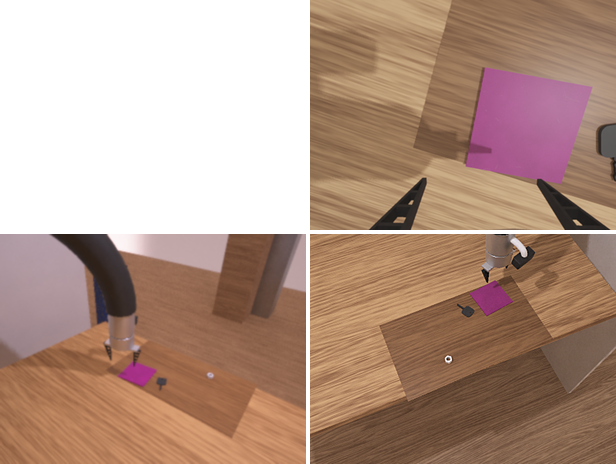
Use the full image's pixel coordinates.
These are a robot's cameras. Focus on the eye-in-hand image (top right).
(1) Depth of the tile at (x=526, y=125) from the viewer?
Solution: ~137 millimetres
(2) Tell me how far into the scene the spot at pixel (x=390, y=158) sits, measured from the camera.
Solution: ~151 millimetres
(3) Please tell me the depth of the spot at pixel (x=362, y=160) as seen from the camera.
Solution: ~153 millimetres
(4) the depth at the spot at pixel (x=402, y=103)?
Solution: ~141 millimetres
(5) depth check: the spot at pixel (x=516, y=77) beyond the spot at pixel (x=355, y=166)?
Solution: no
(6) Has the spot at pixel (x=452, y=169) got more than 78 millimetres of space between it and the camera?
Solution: yes
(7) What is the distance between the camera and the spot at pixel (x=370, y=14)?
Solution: ~129 millimetres
